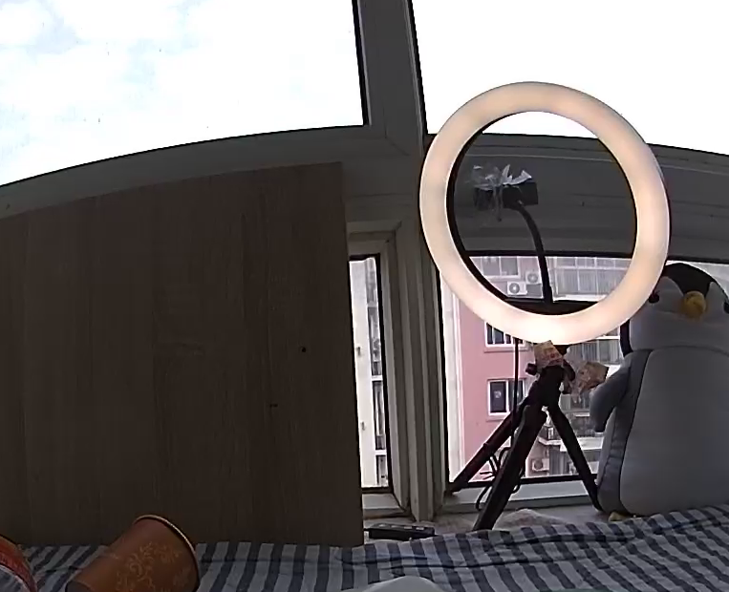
Prompt: Let me know the depth of the point at [713, 114].
[1] 39.2 cm
[2] 138.0 cm
[3] 258.9 cm
[4] 73.6 cm
Response: 4

Prompt: Work out whether the point at [345, 159] or the point at [482, 535] is the more distant one.
[1] the point at [482, 535]
[2] the point at [345, 159]
Response: 2

Prompt: depth check: the point at [611, 140] beyond the point at [560, 144]?
[1] Yes
[2] No
Response: 2

Prompt: How far off is the point at [438, 278] from whoever took this picture?
[1] 226.3 cm
[2] 39.4 cm
[3] 70.5 cm
[4] 126.3 cm
Response: 3

Prompt: In this image, is the point at [48, 28] over 41 cm away from the camera?
[1] Yes
[2] No
Response: 1

Prompt: How long would a straight line from the point at [48, 28] to the point at [345, 159] be?
[1] 30.4 cm
[2] 51.3 cm
Response: 2

Prompt: What distance separates the point at [438, 278] from the point at [713, 114]?
[1] 50.0 cm
[2] 26.8 cm
Response: 1

